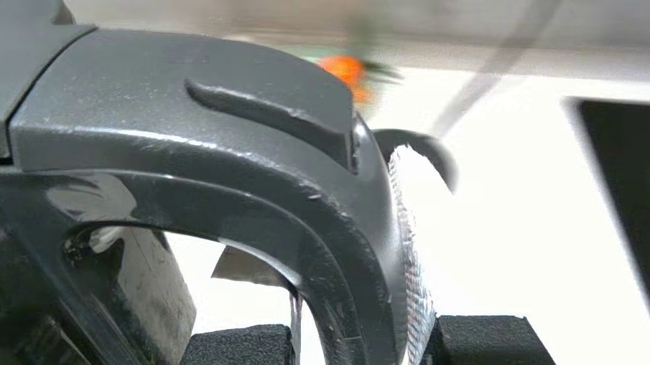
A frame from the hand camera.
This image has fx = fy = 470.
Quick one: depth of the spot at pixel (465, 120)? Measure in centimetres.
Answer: Close to 64.1 cm.
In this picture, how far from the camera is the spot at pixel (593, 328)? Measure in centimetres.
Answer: Somewhere near 43.5 cm.
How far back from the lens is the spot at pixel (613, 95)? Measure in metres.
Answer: Its depth is about 0.671 m.
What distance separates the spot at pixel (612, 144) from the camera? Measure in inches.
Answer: The spot at pixel (612, 144) sits about 23.8 in away.
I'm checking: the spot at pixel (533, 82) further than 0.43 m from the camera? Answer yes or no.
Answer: Yes.
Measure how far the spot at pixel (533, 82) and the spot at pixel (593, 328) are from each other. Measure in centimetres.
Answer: Roughly 38.5 cm in a straight line.
